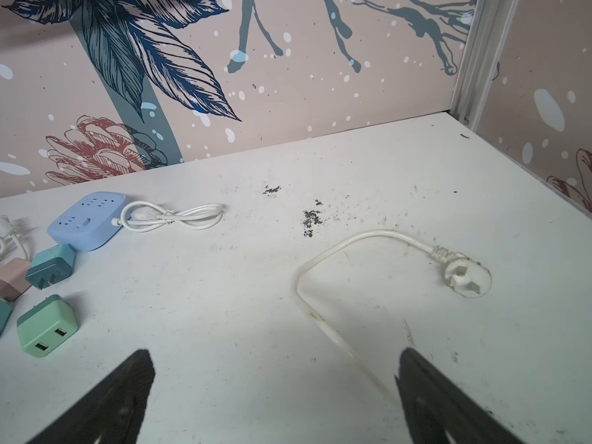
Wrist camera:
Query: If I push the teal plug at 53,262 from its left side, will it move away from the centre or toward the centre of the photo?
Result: toward the centre
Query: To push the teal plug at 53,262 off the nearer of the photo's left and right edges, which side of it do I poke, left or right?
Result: right
